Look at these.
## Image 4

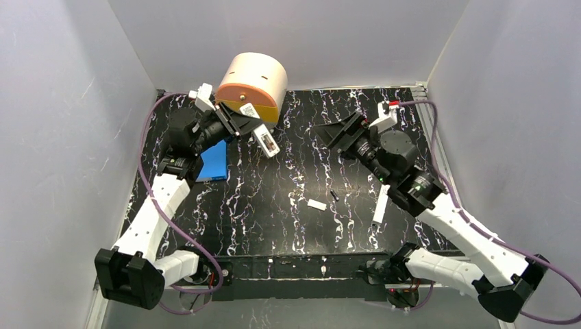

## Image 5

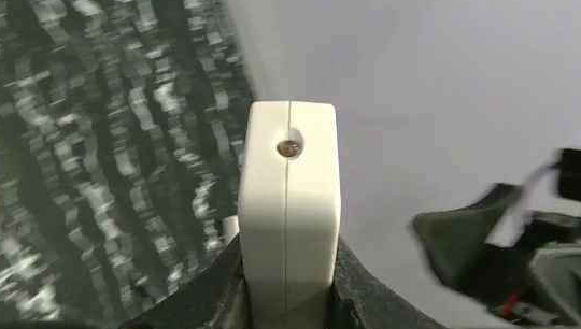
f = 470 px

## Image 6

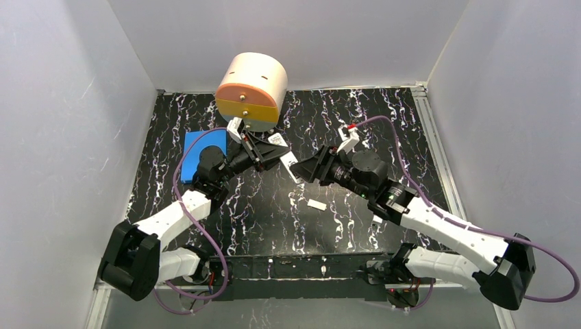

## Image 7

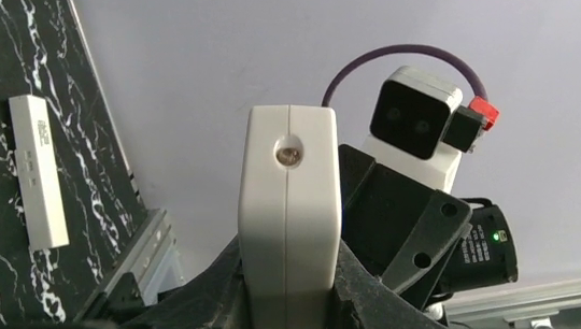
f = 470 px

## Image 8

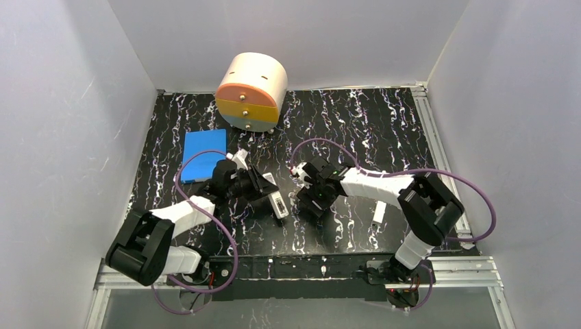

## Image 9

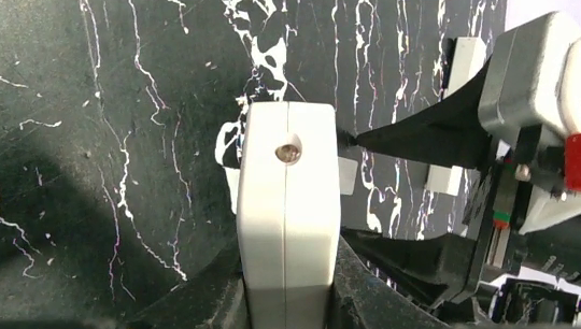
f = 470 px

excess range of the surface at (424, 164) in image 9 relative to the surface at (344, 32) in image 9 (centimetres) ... 14.9
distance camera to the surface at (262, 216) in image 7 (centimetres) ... 9.2
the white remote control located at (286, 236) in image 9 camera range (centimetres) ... 9.3
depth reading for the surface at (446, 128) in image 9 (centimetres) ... 26.0
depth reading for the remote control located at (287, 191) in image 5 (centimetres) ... 8.7
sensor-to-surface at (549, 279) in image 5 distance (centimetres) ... 24.1
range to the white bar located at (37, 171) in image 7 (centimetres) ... 45.2
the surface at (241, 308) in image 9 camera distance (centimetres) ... 9.9
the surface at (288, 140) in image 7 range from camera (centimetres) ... 10.1
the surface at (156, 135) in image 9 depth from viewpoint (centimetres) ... 18.6
